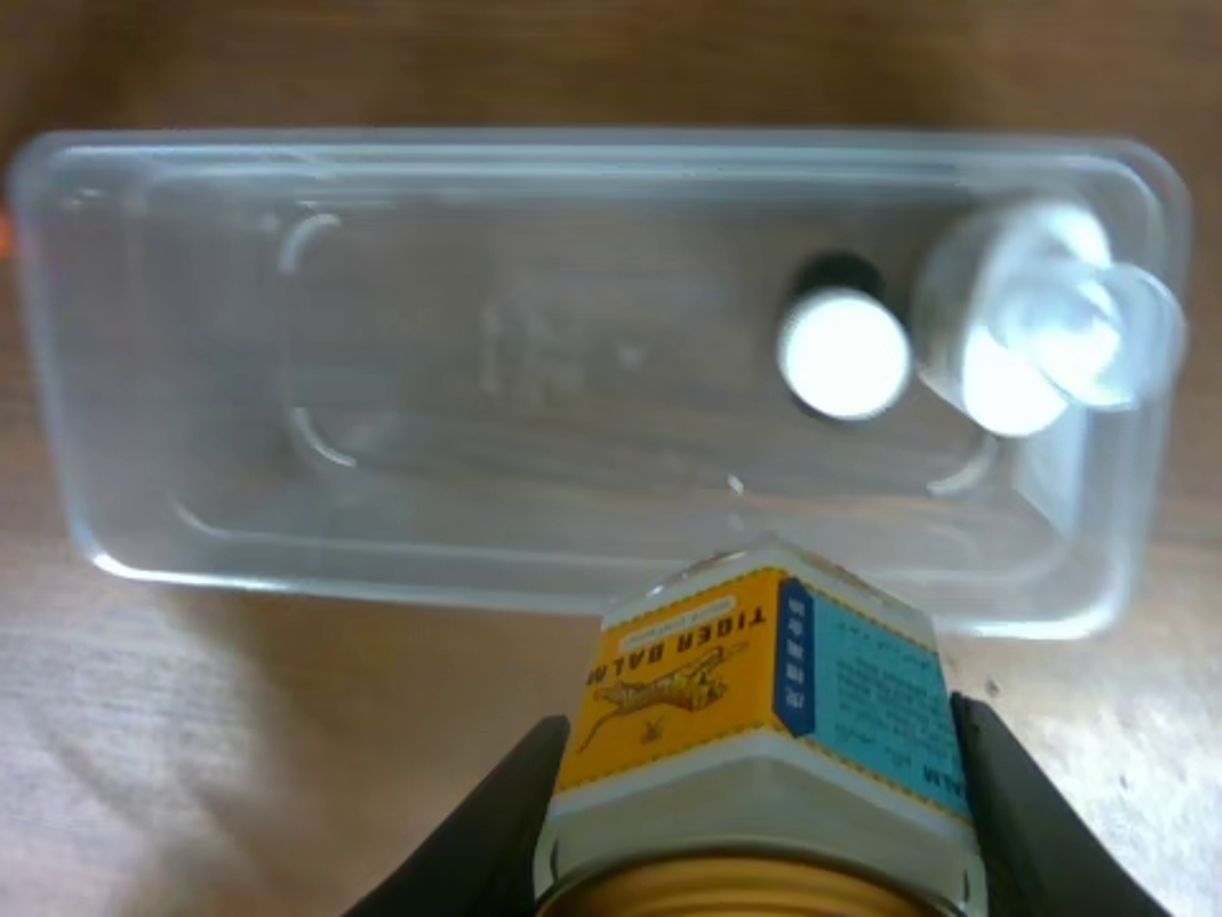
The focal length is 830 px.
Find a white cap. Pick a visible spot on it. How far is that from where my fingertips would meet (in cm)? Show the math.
Where the fingertips would meet: at (714, 759), depth ≈ 9.5 cm
White cap: at (843, 342), depth ≈ 20.3 cm
Ahead = object depth - fingertip depth = 20.3 - 9.5 = 10.8 cm
Right of the fingertips ≈ 3.2 cm
Down from the fingertips ≈ -6.3 cm
Total distance = sqrt(ahead^2 + right^2 + down^2) = sqrt(10.8^2 + 3.2^2 + (-6.3)^2) = 12.9 cm
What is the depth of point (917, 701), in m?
0.085
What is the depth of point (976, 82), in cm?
29.4
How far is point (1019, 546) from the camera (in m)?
0.330
